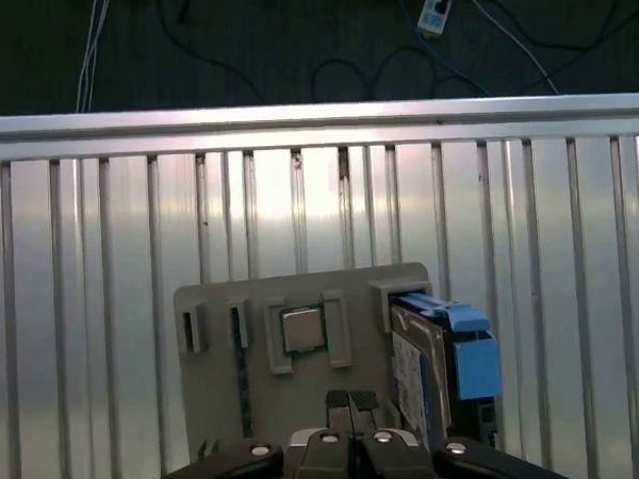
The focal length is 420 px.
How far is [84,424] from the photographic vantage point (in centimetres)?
34.0

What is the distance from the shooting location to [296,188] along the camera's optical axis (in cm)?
36.4

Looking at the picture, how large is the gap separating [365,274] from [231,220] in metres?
0.12

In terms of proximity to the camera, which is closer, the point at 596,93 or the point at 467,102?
the point at 467,102

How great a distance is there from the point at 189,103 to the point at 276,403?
1068 mm

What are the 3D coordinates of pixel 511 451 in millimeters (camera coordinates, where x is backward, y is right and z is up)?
(-350, 163, -180)

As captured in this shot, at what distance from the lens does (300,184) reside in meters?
0.36

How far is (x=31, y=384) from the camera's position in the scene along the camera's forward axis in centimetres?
34.0

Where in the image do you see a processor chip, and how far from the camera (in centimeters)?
[302, 331], 33.3 centimeters

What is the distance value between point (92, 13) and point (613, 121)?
136.9 centimetres

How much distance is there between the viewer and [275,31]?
4.007ft

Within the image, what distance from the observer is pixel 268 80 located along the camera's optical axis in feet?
3.98

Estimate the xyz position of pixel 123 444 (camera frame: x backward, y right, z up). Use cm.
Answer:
(-34.0, -16.0, -16.7)

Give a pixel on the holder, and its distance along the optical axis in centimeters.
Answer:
(219, 410), 33.6 centimeters

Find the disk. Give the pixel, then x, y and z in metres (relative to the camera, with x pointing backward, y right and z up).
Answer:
(431,377), at (-0.216, 0.058, -0.071)

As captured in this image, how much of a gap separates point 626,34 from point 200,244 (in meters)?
1.50

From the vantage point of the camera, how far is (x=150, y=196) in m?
0.36

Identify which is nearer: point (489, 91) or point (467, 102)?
point (467, 102)

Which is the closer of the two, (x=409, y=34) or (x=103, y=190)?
(x=103, y=190)

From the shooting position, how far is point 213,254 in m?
0.35
